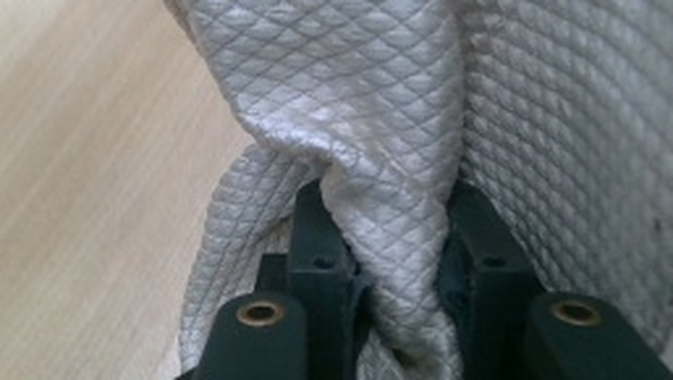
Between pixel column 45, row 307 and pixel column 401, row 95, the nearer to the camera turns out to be pixel column 401, row 95.
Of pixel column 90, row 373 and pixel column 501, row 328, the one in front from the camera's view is pixel column 501, row 328.
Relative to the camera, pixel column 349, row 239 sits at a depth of 8.7 cm.
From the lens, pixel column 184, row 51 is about 16.3 cm away.
